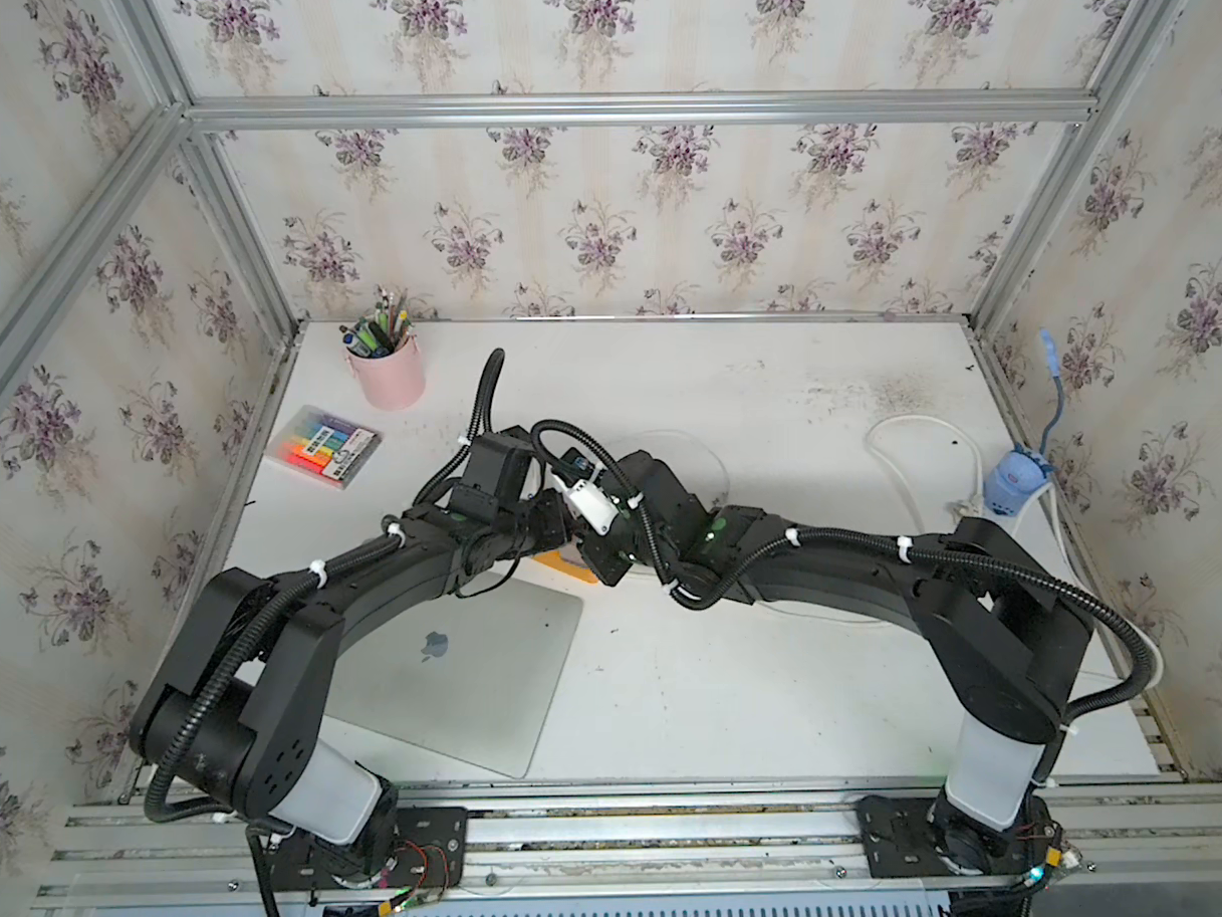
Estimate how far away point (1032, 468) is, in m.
0.94
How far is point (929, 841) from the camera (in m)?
0.74
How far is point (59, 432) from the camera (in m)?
0.77
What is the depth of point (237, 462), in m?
1.09
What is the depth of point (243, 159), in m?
1.02
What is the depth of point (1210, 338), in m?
0.83
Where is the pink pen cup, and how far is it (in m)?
(397, 382), 1.062 m
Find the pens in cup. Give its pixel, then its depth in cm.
(377, 337), 102.5 cm
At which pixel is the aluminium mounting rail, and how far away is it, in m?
(1164, 828), 0.767 m
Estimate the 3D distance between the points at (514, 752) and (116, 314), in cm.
67.9
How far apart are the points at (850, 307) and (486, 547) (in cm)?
83.3
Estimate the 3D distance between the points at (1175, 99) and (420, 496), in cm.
97.8
